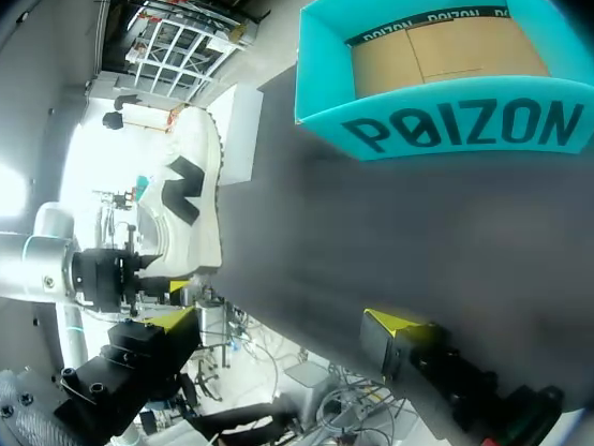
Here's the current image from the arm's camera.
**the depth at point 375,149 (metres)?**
0.310m

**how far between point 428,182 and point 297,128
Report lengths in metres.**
0.325m

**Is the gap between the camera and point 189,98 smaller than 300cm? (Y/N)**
N

